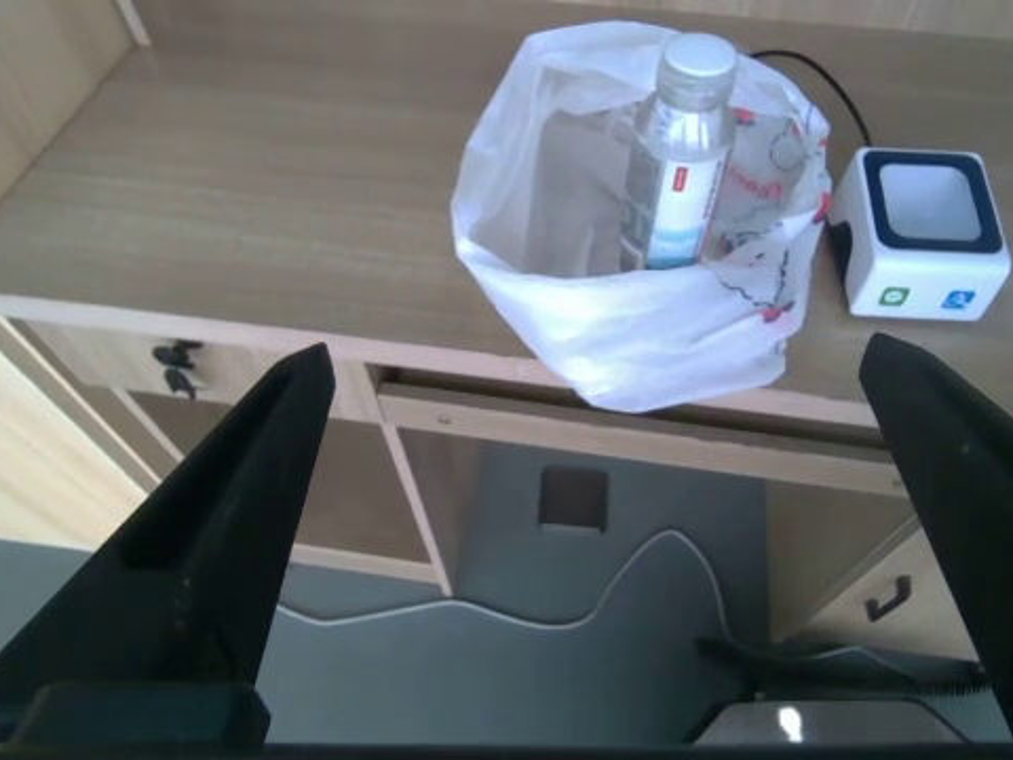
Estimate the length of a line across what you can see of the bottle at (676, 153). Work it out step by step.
True size ≈ 5.0 cm
Edges: (633, 145), (724, 162)
Size in pixels = √((724 − 633)² + (162 − 145)²) = 93 px
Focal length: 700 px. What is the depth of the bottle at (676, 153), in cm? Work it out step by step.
Depth = focal length × true size ÷ size in pixels = 700 × 5.0 ÷ 93 = 37.6 cm
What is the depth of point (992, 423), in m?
0.100
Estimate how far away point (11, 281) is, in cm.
50.6
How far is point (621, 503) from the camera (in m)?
1.162
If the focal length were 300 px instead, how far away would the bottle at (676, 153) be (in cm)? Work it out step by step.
Depth = focal length × true size ÷ size in pixels = 300 × 5.0 ÷ 93 = 16.1 cm
